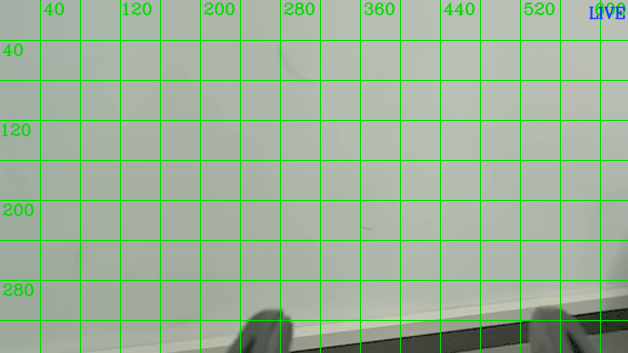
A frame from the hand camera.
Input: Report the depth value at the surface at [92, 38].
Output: 0.509 metres
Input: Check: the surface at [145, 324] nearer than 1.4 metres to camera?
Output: yes
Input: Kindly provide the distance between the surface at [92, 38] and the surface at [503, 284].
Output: 0.497 metres
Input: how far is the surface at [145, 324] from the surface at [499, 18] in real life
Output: 0.471 metres
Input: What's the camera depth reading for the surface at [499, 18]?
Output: 0.538 metres
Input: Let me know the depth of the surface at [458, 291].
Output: 0.687 metres
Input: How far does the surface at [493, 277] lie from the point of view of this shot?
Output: 0.683 metres
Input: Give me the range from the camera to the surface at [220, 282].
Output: 0.635 metres
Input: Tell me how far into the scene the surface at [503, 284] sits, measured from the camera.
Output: 0.691 metres
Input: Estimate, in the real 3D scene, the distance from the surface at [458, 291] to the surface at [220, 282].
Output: 0.277 metres
